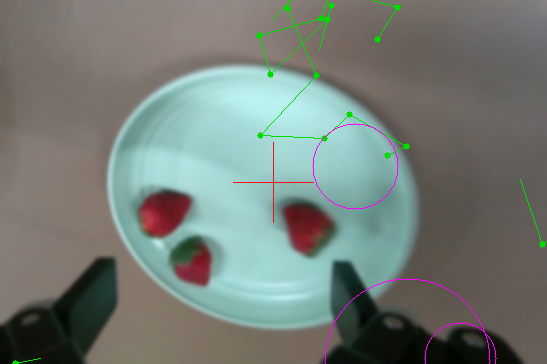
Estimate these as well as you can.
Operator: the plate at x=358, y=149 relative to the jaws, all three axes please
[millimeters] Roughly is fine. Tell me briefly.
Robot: I'd say 78 mm right, 53 mm up and 65 mm forward.
